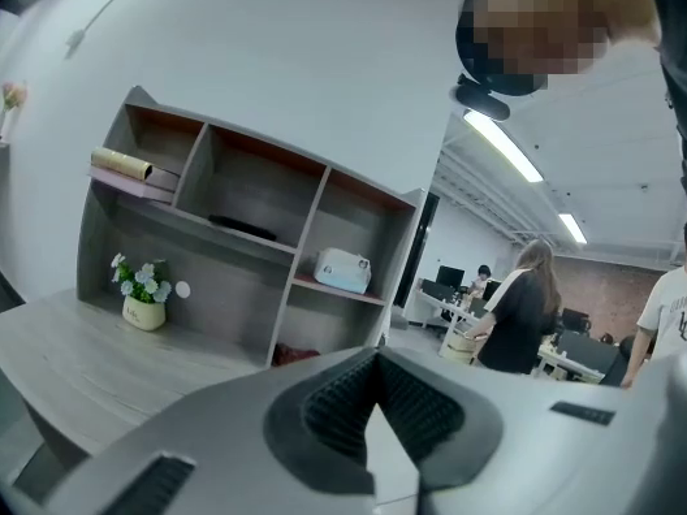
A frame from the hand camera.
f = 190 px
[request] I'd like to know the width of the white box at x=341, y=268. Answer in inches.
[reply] 3.7 inches
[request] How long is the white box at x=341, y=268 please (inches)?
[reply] 5.5 inches
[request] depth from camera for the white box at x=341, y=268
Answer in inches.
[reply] 19.1 inches
